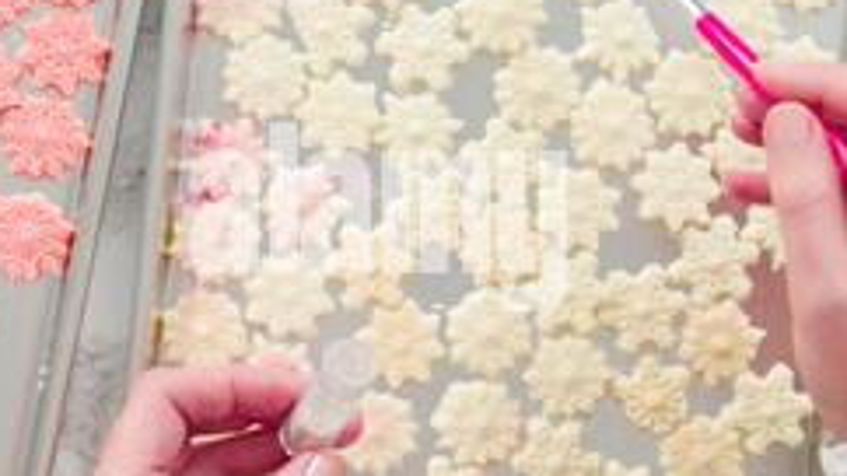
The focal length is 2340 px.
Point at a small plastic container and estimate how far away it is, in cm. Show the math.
Location: (330, 397)
Edge pixels: (295, 453), (365, 344)
Apparent size = √((365 - 295)² + (453 - 344)²) = 130 px
Real size ≈ 4.6 cm
Distance = focal length × real size / apparent size = 2340 × 4.6 / 130 = 82.8 cm
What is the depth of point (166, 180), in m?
0.95
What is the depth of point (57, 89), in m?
0.96
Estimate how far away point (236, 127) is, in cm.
96.2
